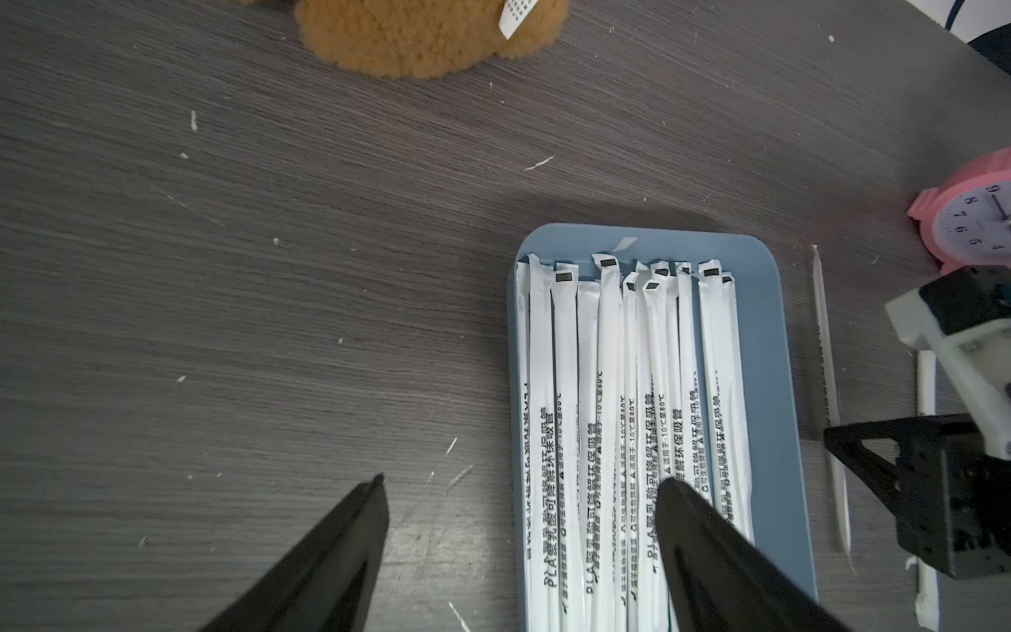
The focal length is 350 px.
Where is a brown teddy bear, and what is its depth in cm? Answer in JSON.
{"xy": [380, 38], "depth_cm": 17.9}
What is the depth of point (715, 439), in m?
0.245
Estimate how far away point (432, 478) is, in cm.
19.5
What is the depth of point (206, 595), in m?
0.160
